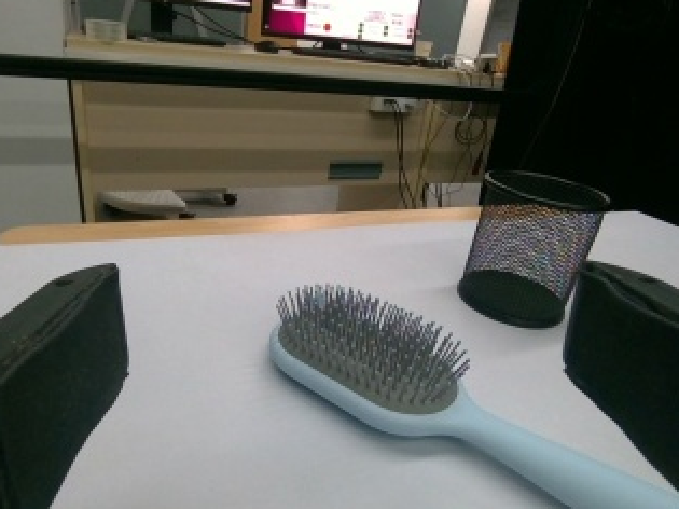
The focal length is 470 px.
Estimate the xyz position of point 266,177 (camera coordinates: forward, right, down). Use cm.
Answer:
(155.1, -24.8, -25.6)

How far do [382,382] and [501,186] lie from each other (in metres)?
0.178

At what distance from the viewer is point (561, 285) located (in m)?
0.357

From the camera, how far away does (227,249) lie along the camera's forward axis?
0.417m

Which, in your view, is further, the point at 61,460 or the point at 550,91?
the point at 550,91

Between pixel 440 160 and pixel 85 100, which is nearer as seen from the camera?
pixel 85 100

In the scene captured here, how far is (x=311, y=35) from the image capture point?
5.626 feet

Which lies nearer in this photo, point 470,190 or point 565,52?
point 565,52

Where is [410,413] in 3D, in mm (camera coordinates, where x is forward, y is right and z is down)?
(235, 34, 78)

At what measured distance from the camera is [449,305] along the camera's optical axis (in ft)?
1.248

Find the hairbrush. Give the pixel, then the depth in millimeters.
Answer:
[399, 382], 242 millimeters

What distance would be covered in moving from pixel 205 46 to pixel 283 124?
35.4 cm

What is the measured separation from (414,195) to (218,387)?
162.3 centimetres

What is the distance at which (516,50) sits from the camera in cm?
148.5

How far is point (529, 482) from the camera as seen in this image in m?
0.229

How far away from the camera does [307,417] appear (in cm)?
24.5

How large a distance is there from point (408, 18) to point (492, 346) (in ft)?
5.802

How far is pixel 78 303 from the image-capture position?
0.242ft
